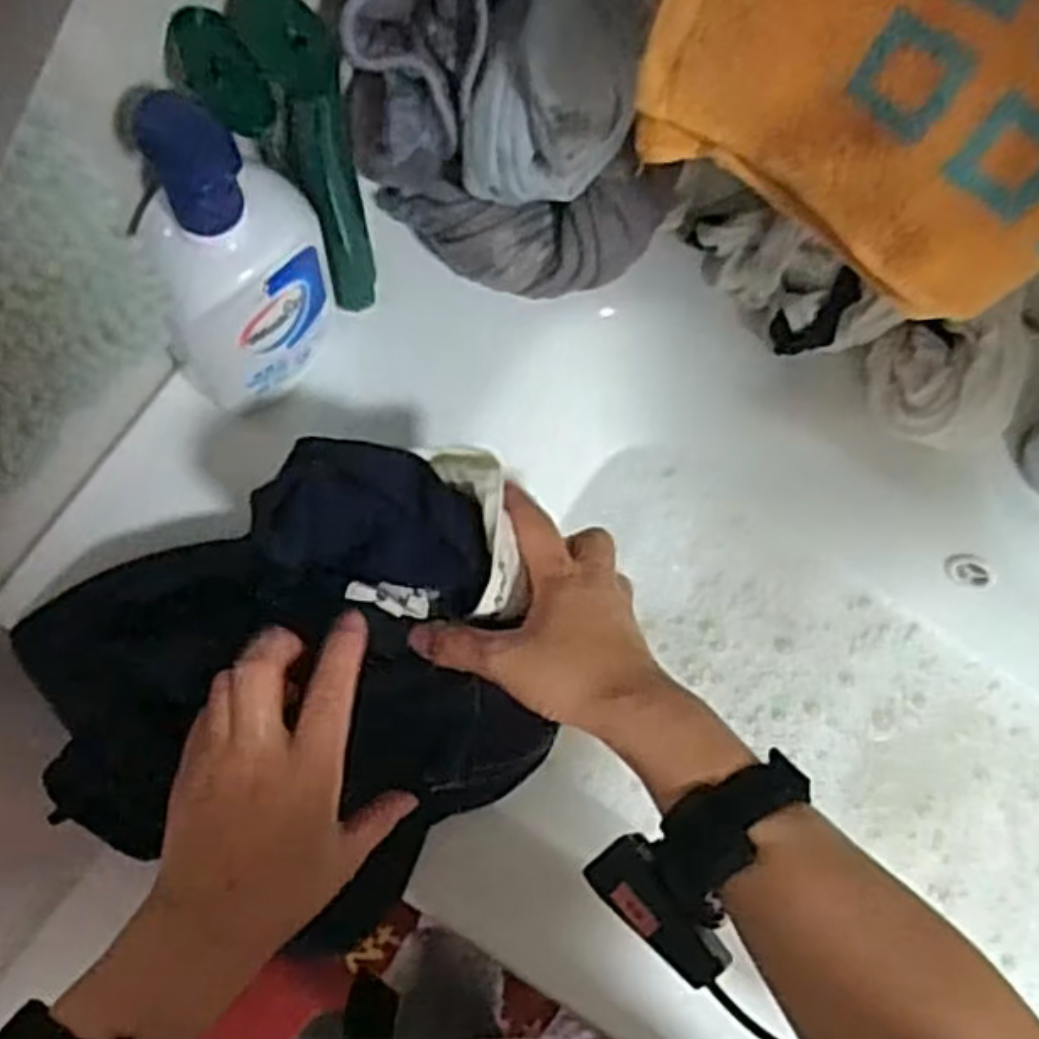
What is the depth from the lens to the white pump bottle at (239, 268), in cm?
48.9
